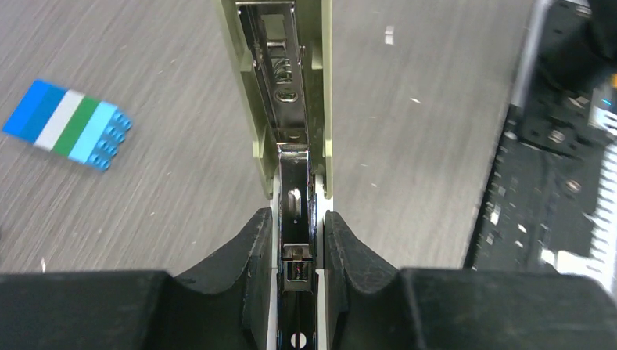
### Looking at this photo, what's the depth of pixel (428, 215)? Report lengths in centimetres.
34.6 cm

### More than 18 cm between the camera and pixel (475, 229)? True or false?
true

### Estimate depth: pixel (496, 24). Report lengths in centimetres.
41.6 cm

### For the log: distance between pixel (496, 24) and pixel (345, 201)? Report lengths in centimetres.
29.6 cm

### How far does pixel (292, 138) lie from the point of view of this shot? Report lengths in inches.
4.5 in

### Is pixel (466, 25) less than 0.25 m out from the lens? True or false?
false

